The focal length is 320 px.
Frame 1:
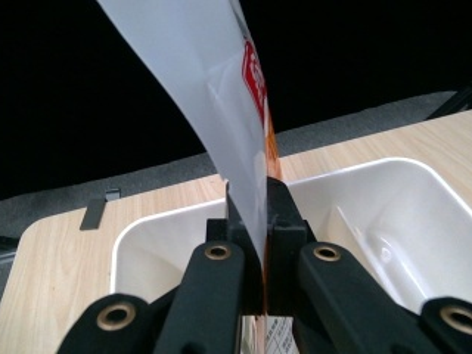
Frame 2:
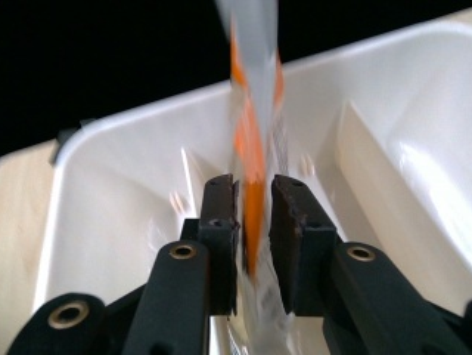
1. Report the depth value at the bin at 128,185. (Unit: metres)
around 0.215 meters
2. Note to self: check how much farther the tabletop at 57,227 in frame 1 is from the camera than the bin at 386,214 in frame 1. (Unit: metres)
around 0.082 meters
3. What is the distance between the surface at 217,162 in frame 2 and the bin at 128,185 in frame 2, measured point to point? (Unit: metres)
around 0.062 meters
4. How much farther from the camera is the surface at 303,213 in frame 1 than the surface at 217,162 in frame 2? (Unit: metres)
0.043 meters
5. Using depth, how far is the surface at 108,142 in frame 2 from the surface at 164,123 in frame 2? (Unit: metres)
around 0.035 meters
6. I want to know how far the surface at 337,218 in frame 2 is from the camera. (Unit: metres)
around 0.222 meters
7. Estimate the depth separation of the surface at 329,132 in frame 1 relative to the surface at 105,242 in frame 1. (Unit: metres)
around 0.764 meters
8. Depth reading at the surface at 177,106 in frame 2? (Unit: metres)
around 0.180 meters
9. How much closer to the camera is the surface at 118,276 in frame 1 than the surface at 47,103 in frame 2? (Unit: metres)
0.706 meters
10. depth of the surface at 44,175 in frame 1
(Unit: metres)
around 1.046 meters
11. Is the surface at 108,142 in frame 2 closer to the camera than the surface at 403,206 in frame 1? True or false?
true
